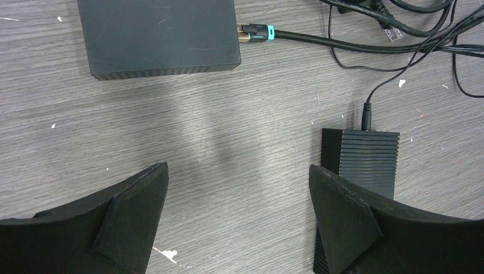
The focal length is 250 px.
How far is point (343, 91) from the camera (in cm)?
23.6
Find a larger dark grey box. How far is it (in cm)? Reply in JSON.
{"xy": [152, 37], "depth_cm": 16.1}
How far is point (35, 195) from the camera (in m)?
0.167
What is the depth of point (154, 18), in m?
0.161
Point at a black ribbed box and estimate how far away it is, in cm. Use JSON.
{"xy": [358, 152], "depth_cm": 21.3}
